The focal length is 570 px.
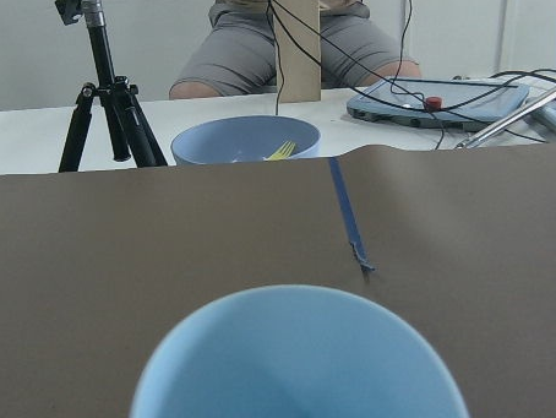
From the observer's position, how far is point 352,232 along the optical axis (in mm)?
494

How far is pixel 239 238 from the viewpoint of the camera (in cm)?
49.4

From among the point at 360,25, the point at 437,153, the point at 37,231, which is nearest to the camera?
the point at 37,231

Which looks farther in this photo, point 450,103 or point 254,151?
point 450,103

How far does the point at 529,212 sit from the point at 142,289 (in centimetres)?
33.6

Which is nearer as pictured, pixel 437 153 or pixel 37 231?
pixel 37 231

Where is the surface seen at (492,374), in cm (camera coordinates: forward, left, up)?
(33.6, -12.4, -9.5)

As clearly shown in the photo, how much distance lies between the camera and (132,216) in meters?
0.54

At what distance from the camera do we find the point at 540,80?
3.958ft

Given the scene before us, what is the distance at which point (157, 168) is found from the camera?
2.132 ft

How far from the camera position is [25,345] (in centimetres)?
37.8

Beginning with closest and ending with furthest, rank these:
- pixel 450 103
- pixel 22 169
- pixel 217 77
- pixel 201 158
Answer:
1. pixel 201 158
2. pixel 22 169
3. pixel 450 103
4. pixel 217 77

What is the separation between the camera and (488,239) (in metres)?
0.47

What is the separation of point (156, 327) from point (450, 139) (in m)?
0.71

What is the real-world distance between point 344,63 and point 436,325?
3.757 ft

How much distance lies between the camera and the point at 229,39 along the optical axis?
1481 millimetres

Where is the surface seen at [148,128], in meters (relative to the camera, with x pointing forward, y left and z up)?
(0.750, 0.172, 0.108)

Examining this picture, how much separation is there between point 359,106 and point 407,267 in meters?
0.69

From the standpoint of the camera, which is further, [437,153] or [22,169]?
[22,169]

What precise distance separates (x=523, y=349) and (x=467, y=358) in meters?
0.04

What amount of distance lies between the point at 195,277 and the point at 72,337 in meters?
0.10

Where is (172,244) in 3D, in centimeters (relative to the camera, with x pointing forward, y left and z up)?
(49.1, 9.2, -3.1)

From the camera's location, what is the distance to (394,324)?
8.23 inches
